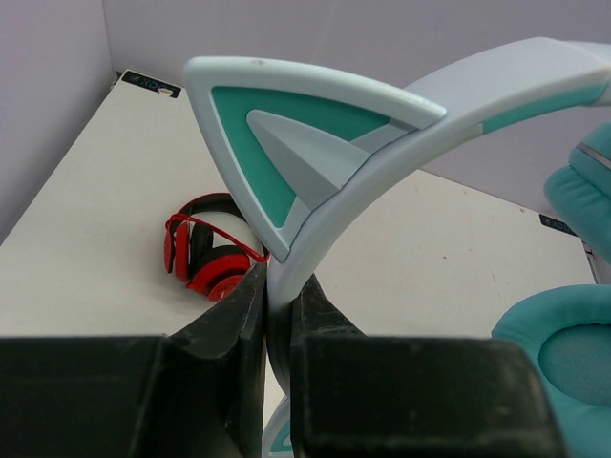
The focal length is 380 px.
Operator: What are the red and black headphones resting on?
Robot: They are lying on a pale, off-white tabletop.
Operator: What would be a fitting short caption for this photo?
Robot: Gripper holding cat-ear headphones
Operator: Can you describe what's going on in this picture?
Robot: A dark gripper holds the band of white and teal cat-ear headphones above a pale table, where a red and black pair of headphones lies near grey walls.
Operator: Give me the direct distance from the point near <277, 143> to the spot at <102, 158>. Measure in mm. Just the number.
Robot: 646
